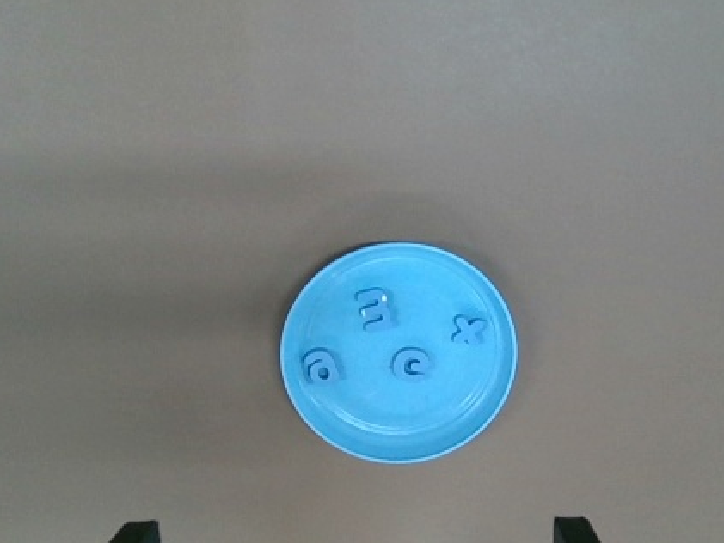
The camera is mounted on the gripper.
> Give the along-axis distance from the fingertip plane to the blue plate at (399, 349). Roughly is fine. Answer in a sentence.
The gripper's remaining advance to be level with the blue plate at (399, 349) is 41 cm.
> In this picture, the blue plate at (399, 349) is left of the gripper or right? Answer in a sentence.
Relative to the end effector, the blue plate at (399, 349) falls on the right.
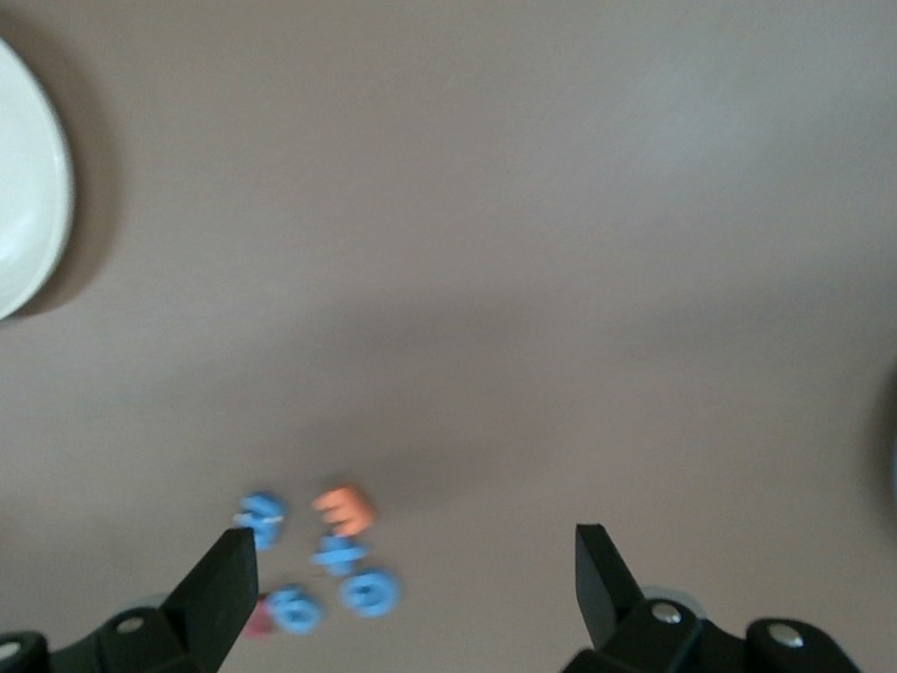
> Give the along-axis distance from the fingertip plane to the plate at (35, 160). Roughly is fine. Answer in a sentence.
The gripper's remaining advance to be level with the plate at (35, 160) is 19 cm.
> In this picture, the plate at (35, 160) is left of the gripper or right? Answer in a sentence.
Relative to the end effector, the plate at (35, 160) falls on the left.
